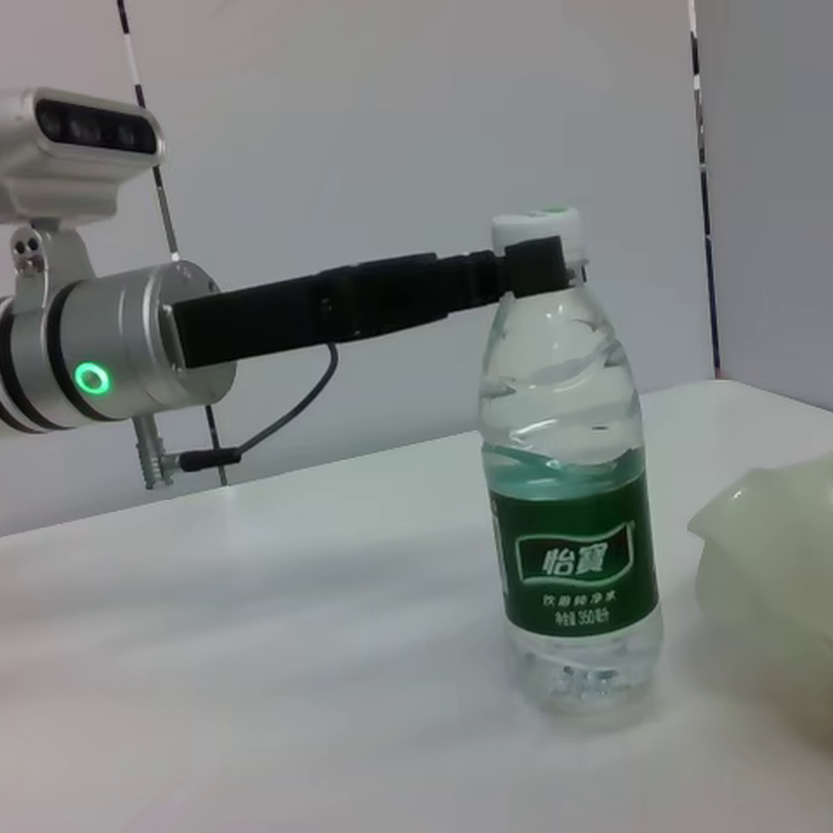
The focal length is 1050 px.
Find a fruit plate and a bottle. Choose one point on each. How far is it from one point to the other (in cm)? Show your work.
Fruit plate: at (795, 533), depth ≈ 46.1 cm
Bottle: at (561, 426), depth ≈ 37.9 cm
Difference across the image ≈ 12.0 cm
Depth difference = 46.1 - 37.9 = 8.2 cm
Total distance = √(difference across the image² + depth difference²) = √(12.0² + 8.2²) = 14.5 cm
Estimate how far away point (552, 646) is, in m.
0.40
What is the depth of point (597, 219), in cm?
82.5
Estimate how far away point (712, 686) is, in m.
0.42
